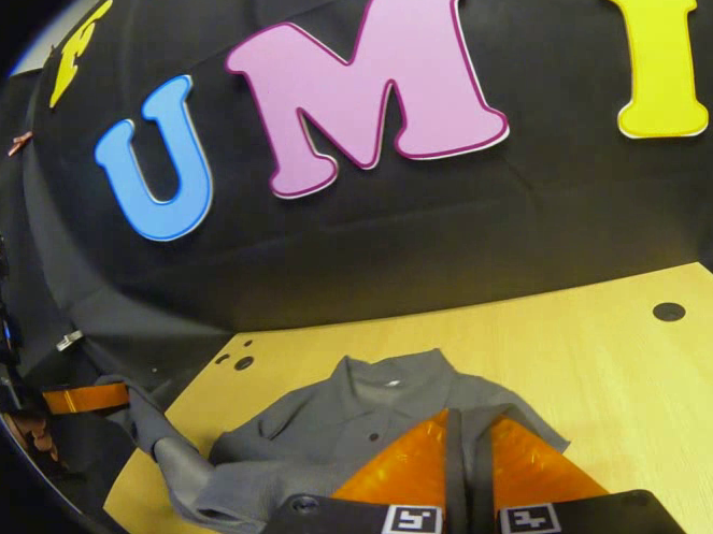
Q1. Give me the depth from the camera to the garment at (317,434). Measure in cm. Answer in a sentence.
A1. In this image, the depth of the garment at (317,434) is roughly 44.9 centimetres.

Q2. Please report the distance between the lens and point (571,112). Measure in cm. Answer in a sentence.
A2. Measured from the camera, point (571,112) is 33.4 centimetres away.

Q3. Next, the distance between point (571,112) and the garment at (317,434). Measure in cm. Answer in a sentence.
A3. The vector from point (571,112) to the garment at (317,434) has a length of 60.8 centimetres.

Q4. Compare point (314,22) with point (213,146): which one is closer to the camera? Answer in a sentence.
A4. The nearer to the camera, of point (314,22) and point (213,146), is point (314,22).

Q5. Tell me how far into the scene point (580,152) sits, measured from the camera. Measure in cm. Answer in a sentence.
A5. From the lens, point (580,152) is about 36.3 centimetres away.

